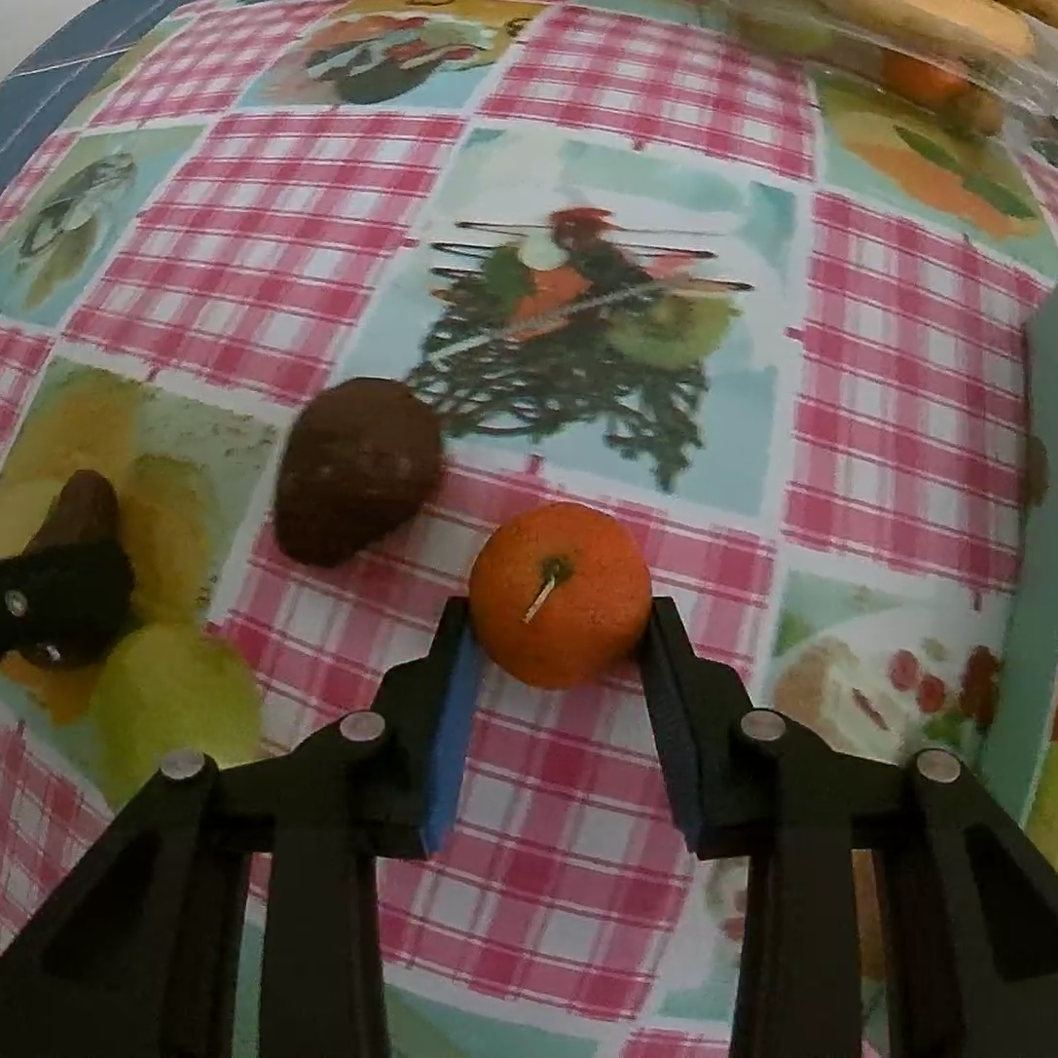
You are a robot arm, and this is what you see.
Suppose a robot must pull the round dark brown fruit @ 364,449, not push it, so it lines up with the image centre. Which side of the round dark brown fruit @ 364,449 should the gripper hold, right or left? right
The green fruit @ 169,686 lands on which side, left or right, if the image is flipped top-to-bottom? left
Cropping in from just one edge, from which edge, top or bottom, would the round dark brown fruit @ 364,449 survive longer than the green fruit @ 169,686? bottom
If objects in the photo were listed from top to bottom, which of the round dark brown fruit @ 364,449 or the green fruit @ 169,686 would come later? the green fruit
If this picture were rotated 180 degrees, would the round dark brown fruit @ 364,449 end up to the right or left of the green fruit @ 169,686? left
